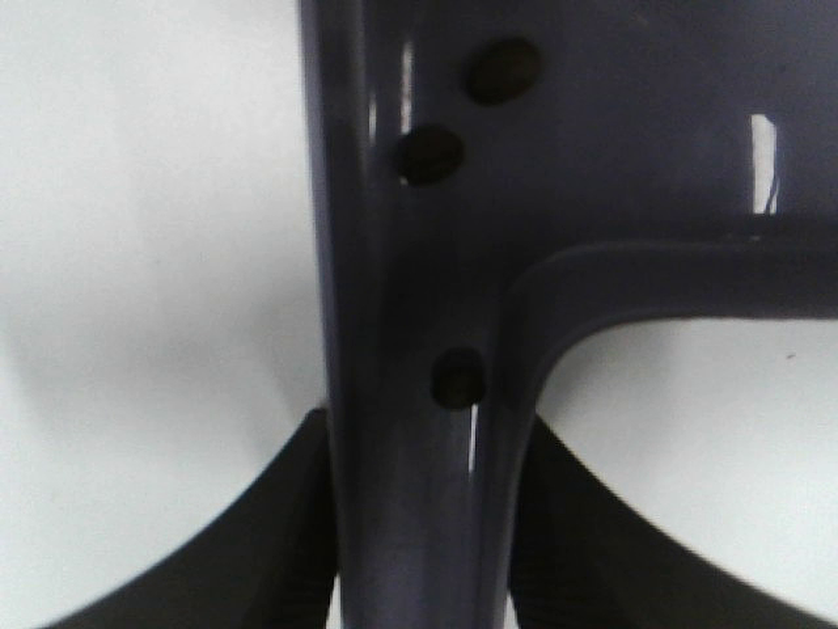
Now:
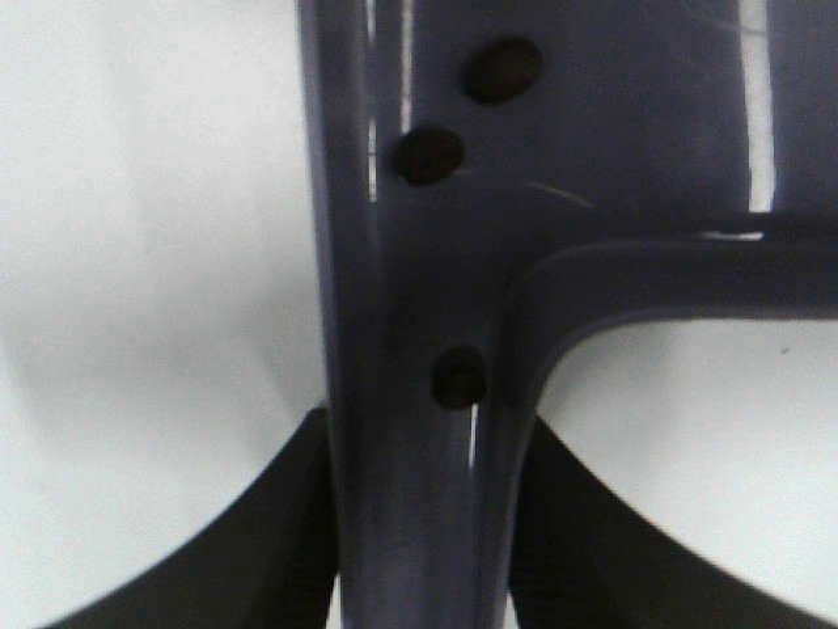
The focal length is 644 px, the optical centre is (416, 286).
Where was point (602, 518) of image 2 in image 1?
on the gripper
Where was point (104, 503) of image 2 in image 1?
[105, 504]
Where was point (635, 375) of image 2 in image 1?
[635, 377]
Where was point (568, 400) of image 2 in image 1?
[568, 402]
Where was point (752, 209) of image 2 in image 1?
[752, 209]
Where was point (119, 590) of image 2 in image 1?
on the gripper
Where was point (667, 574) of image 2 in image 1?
on the gripper
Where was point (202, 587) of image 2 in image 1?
on the gripper
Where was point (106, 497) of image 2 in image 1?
[108, 498]
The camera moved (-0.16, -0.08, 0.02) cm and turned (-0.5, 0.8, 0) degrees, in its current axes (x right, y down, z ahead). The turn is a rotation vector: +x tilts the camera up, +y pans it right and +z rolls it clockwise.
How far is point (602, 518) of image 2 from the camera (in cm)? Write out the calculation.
Same point in image 1: it moves with the camera, so can't triangulate
Depth ≈ 8.1 cm
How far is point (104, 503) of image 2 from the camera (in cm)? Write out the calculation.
Same point in image 1: (105, 504)
Lens distortion: small
Without the rotation = (105, 504) rotated by (0.5, -0.8, 0) degrees = (95, 499)
Parallax in x = 95 − 104 = -9 px, too small to triangulate
Depth ≈ 12.3 cm
